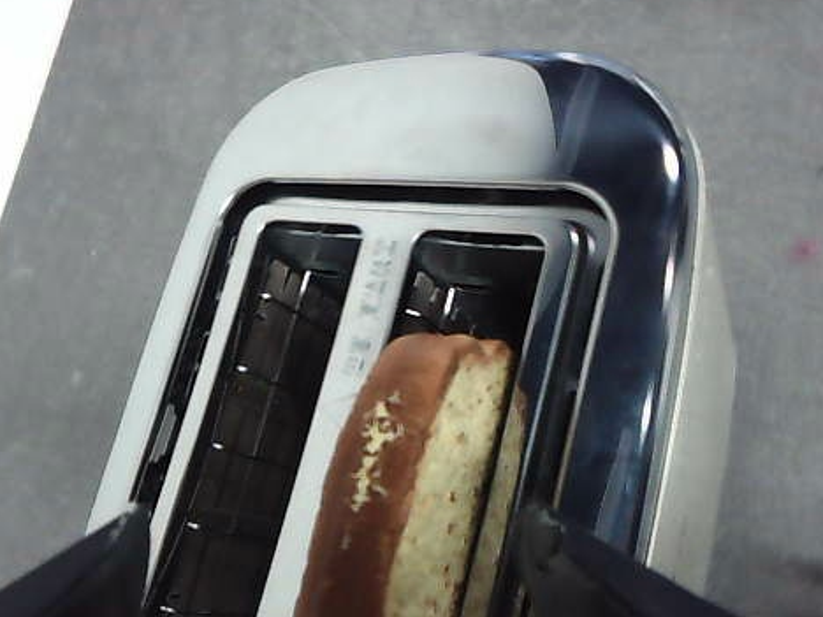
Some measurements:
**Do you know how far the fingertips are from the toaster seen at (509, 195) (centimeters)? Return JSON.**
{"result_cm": 11.5}

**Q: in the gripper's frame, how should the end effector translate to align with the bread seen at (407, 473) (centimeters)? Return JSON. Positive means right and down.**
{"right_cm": 1.3, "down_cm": 0.0}

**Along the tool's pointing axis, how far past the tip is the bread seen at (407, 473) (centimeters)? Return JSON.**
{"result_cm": 1.9}

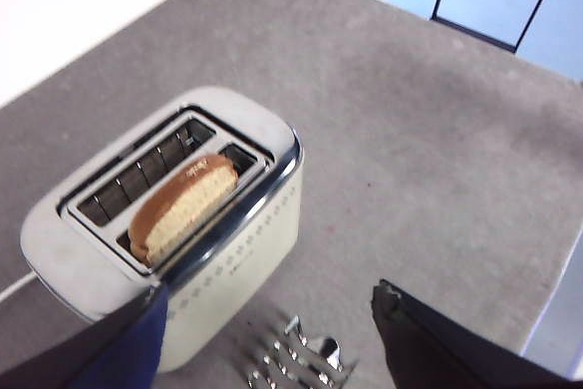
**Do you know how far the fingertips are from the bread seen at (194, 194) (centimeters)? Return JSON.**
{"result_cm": 23.3}

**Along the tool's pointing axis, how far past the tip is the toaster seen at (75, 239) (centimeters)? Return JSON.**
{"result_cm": 22.7}

